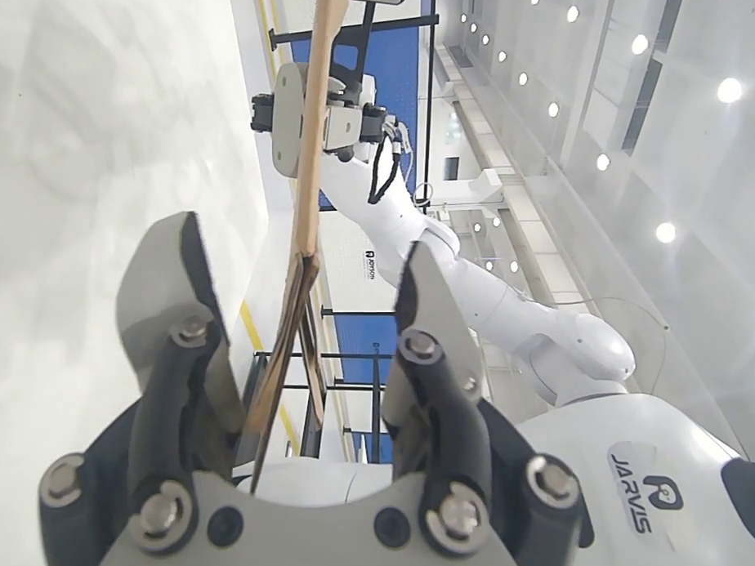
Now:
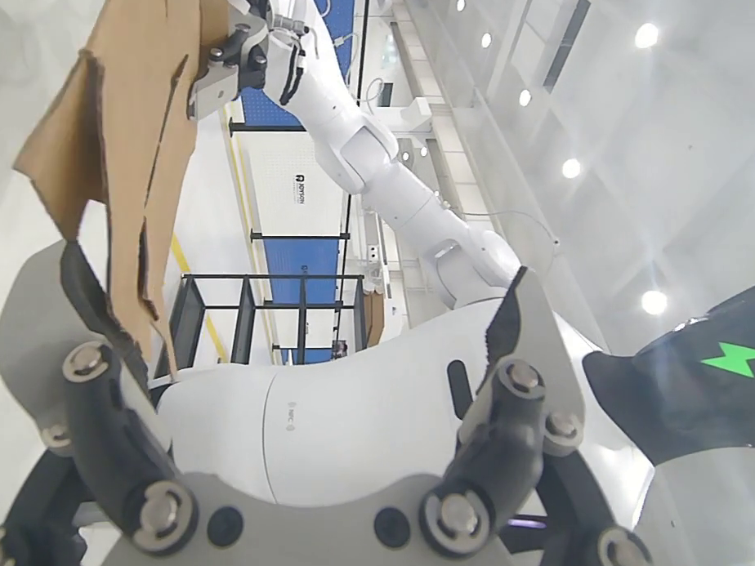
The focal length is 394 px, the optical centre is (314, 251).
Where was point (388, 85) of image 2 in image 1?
[454, 159]
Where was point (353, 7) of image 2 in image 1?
[416, 92]
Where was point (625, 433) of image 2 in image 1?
out of view
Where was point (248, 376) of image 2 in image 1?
[325, 473]
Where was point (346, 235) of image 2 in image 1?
hidden
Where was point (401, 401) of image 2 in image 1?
hidden
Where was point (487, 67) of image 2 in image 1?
[557, 135]
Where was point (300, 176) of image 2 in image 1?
[370, 252]
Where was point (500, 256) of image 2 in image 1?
[601, 343]
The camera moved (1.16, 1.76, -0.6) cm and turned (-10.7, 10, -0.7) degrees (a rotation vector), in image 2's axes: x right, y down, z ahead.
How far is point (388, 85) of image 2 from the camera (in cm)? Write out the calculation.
Match in image 1: (454, 159)
Lens distortion: small
Corrected for the turn = (454, 159) rotated by (10.7, -10, 0.7) degrees = (388, 85)
Parallax in x = 388 - 388 = 0 px, too small to triangulate
Depth: about 642.4 cm
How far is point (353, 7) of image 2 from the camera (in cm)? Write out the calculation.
Match in image 1: (416, 92)
Lens distortion: small
Corrected for the turn = (416, 92) rotated by (10.7, -10, 0.7) degrees = (354, 6)
Parallax in x = 354 - 353 = 1 px, too small to triangulate
Depth: about 262.2 cm
